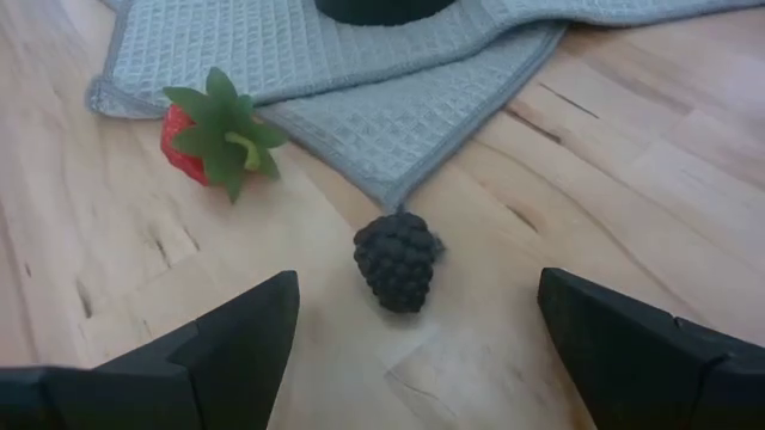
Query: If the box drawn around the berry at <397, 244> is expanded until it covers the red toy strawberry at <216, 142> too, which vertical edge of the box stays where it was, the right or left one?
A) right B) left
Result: A
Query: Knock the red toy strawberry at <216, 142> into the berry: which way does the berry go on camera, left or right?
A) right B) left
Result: A
